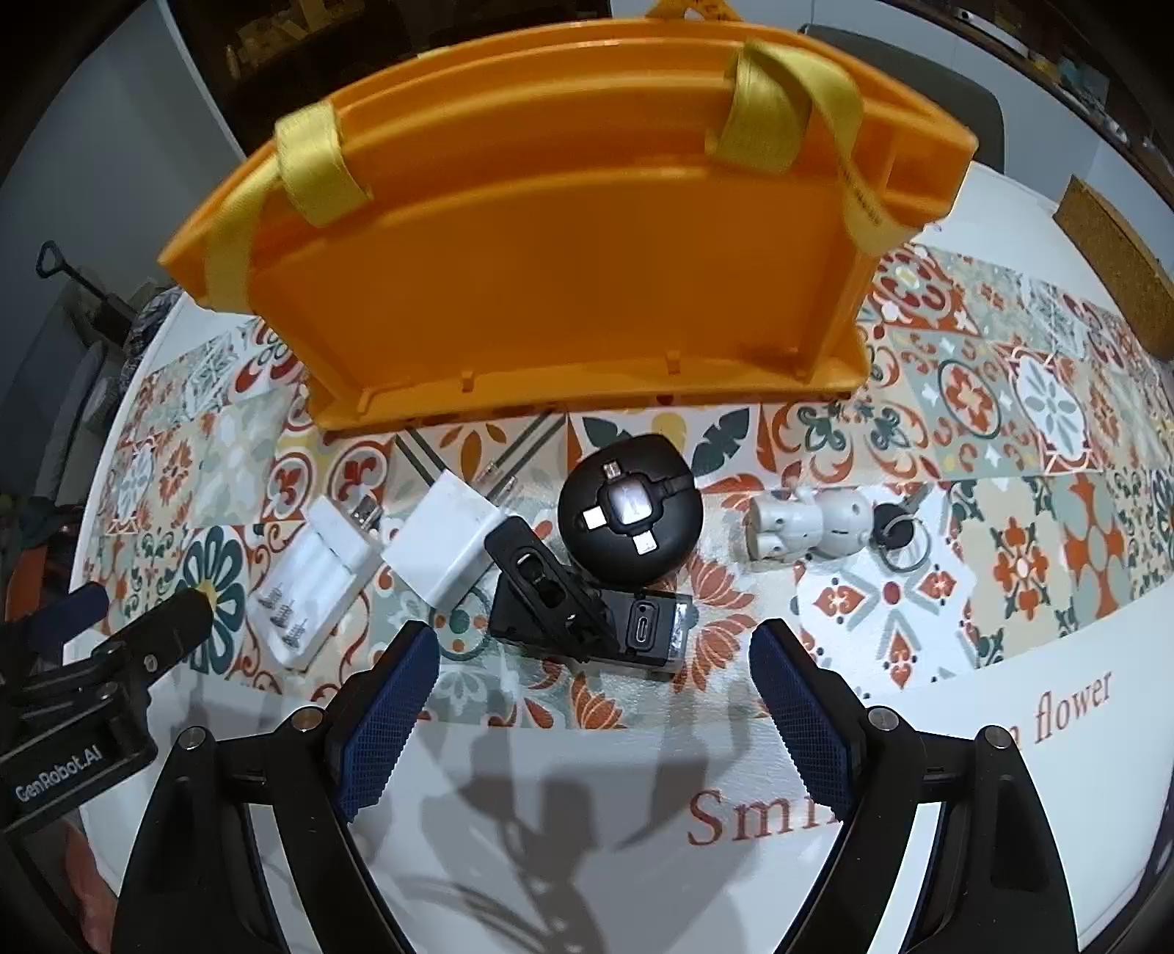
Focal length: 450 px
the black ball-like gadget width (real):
5.2cm
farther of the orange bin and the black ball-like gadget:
the black ball-like gadget
